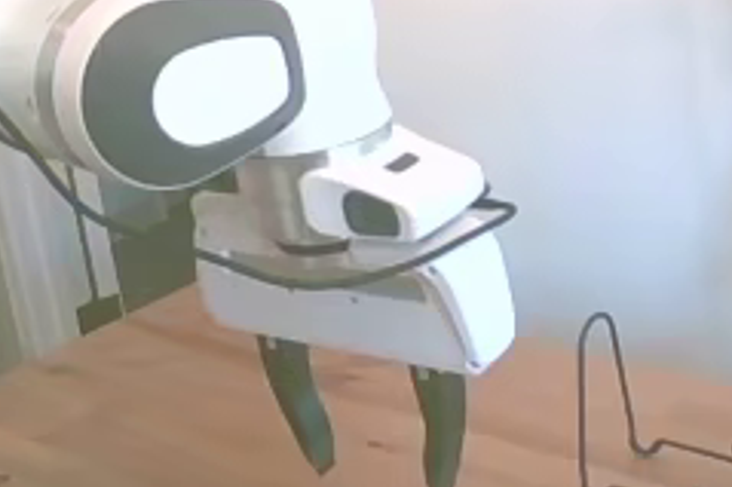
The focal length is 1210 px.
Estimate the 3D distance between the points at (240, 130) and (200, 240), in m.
0.169
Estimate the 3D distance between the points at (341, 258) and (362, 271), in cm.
1.3
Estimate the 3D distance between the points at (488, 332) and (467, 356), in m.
0.016
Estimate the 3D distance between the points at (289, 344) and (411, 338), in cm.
10.0
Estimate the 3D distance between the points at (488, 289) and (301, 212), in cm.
10.0
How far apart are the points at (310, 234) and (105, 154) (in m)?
0.123
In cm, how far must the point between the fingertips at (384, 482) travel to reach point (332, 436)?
4.5
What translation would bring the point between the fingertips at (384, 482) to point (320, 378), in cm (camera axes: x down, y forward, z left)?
-5.8, 1.3, 3.8
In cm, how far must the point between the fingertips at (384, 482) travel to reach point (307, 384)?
7.2
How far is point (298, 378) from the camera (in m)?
0.696
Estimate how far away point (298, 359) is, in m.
0.695
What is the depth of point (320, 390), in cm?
71.2
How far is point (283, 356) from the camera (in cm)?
69.6
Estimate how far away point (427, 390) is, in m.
0.634
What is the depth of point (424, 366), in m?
0.629
